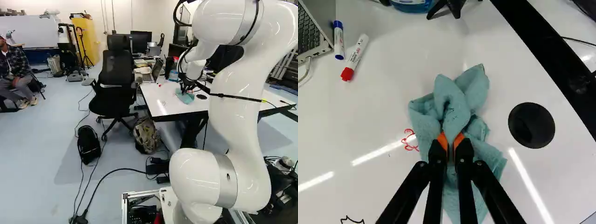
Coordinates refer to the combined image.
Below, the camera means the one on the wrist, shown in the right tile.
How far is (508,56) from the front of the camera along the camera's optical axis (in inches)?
9.87

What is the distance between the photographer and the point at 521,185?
0.634 ft

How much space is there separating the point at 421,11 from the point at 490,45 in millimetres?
199

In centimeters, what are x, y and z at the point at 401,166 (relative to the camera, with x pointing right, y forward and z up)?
(-9.3, 20.8, -9.4)

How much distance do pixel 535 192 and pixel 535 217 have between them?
0.04 m

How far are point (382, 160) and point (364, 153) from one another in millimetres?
39

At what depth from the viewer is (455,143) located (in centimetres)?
14.6

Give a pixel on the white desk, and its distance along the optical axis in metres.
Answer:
(382,112), 0.232 metres

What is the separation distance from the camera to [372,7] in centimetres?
29.7

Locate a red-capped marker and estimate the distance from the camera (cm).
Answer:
(356, 56), 25.0 cm

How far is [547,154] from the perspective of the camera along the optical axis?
20.3 cm

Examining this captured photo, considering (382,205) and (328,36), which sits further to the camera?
(328,36)

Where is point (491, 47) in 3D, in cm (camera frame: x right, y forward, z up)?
(9.4, 25.8, 16.2)

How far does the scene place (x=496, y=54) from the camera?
253 mm

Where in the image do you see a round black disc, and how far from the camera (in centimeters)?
(531,125), 21.5 centimeters

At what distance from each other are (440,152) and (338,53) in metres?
0.34

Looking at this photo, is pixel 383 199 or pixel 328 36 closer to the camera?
pixel 383 199

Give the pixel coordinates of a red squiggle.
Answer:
(410, 147)

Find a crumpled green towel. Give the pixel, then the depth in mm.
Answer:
(426,123), 183 mm

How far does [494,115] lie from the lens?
0.731ft

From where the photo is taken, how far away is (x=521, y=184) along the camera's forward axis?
0.635ft
